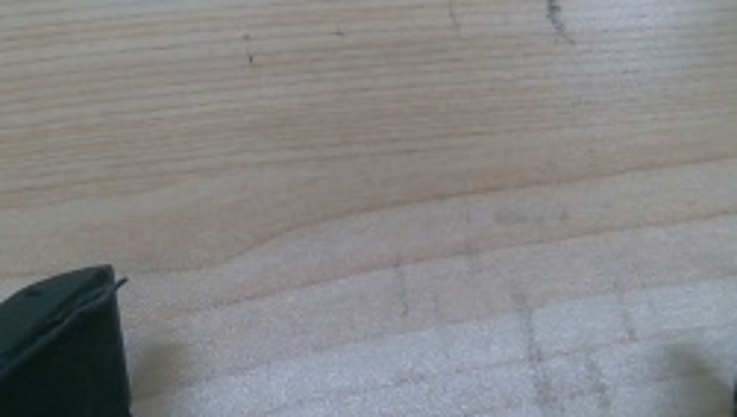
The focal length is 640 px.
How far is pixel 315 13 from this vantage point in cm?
14.3

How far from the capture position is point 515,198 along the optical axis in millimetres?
122

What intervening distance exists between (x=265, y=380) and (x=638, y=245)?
7.1 cm

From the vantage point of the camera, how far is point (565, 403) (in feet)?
0.337

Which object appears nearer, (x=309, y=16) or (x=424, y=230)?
(x=424, y=230)

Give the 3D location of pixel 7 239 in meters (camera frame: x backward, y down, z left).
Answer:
(-0.117, 0.006, 0.067)

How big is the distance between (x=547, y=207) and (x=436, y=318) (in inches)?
1.23

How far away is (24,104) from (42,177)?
0.019 m

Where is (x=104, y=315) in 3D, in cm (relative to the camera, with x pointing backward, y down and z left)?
(-8.1, 1.4, 3.4)

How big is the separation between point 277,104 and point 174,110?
0.069 feet

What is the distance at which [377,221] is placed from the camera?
11.9cm

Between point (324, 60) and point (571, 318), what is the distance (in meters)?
0.073

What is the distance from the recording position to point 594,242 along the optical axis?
0.384 ft

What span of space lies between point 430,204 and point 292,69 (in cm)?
4.2

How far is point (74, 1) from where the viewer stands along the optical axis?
0.144 meters

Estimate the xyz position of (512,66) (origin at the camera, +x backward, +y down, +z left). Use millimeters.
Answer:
(-137, -30, -30)

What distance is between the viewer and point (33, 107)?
0.430 ft

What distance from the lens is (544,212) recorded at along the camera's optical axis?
120 mm

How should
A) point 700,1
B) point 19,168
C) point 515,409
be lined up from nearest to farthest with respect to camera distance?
point 515,409, point 19,168, point 700,1

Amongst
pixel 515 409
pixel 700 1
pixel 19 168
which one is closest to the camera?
pixel 515 409

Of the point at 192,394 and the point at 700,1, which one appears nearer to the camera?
the point at 192,394

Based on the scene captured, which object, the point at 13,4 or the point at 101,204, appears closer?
the point at 101,204

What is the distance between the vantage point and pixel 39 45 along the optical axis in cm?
13.9
